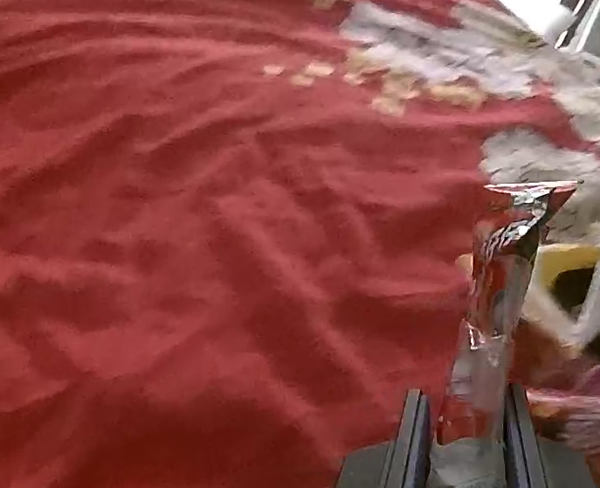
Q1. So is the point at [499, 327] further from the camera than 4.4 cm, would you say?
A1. yes

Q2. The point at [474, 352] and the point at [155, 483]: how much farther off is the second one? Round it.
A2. 4 cm

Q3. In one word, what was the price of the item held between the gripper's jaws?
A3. Unknown

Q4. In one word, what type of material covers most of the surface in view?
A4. Fabric

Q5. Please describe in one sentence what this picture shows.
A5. A gripper holds a shiny, transparent plastic wrapper above wrinkled red fabric with a pale floral pattern along one side.

